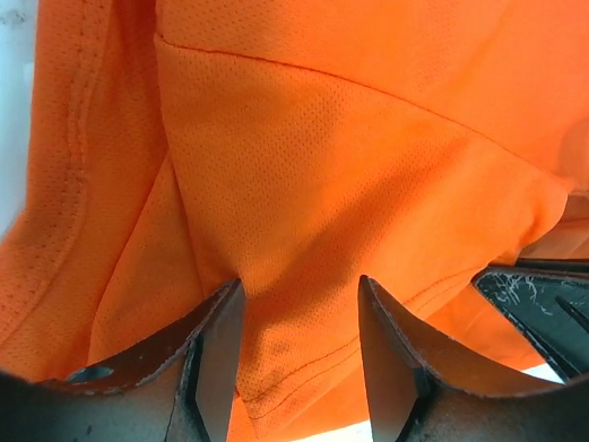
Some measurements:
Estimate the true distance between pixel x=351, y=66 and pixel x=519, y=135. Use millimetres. Approximately 85 mm.
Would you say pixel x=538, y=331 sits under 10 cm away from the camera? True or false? False.
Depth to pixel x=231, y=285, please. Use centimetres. Approximately 13.4 cm.
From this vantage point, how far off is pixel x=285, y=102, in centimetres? Approximately 11.8 cm.
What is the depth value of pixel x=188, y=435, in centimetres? Approximately 7.9 cm.
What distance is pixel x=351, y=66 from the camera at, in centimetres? Approximately 12.4 cm.
